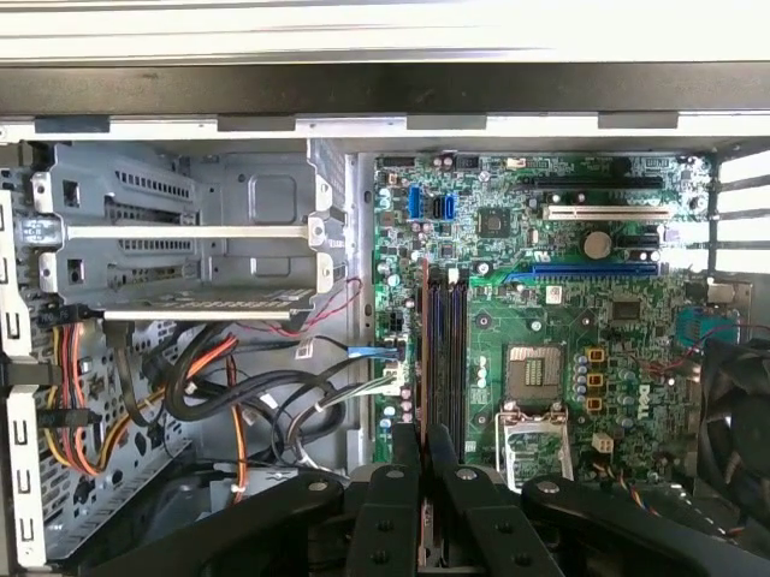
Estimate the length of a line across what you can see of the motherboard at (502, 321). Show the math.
Physical span ≈ 23.8 cm
Endpoints: (377, 321), (736, 321)
Span in pixels = 736 - 377 = 359 px
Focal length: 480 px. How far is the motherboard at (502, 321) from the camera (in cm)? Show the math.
Depth = focal length × physical span / span in pixels = 480 × 23.8 / 359 = 31.8 cm
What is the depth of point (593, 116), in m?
0.188
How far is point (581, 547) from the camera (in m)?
0.100
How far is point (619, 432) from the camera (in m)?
0.353
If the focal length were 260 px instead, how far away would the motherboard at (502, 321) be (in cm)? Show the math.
Depth = focal length × physical span / span in pixels = 260 × 23.8 / 359 = 17.2 cm
